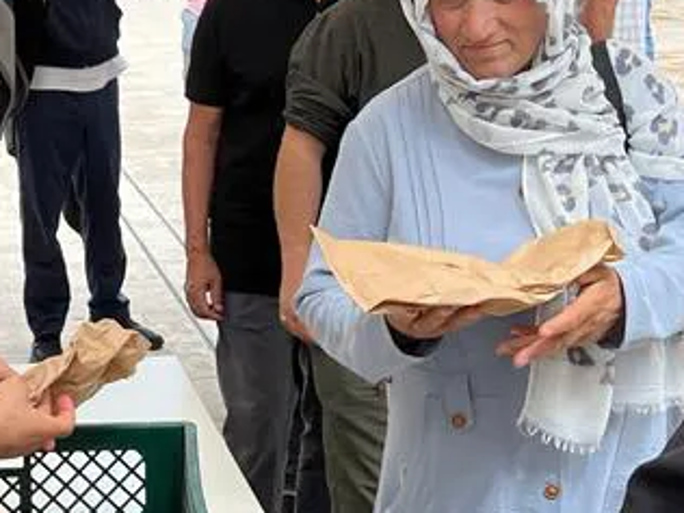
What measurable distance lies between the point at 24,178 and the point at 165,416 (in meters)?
2.74

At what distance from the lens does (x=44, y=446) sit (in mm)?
1989

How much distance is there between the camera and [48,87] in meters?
5.27

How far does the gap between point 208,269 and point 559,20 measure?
1644 millimetres

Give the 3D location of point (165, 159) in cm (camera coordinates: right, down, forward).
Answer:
(-114, -63, 981)

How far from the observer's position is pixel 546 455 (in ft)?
7.64

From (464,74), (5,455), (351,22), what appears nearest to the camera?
(5,455)

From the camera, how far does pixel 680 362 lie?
7.96 ft

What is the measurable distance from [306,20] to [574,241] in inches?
68.0

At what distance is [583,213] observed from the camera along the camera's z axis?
2335 millimetres

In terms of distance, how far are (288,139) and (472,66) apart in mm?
777

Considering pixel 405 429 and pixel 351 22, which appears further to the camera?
pixel 351 22

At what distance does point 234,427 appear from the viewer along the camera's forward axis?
12.4 feet

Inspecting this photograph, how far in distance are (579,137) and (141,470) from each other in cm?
82

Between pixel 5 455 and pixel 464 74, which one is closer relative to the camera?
pixel 5 455

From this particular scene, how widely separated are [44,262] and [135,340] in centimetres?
343

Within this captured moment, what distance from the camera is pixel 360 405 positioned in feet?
10.6

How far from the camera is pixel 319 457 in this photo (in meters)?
3.90

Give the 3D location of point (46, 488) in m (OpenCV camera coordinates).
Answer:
(-0.43, 0.34, 2.21)

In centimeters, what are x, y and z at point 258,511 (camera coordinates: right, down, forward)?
(-13, 39, 234)

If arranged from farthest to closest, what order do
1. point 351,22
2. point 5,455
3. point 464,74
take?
point 351,22
point 464,74
point 5,455

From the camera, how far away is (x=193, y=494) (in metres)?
2.03
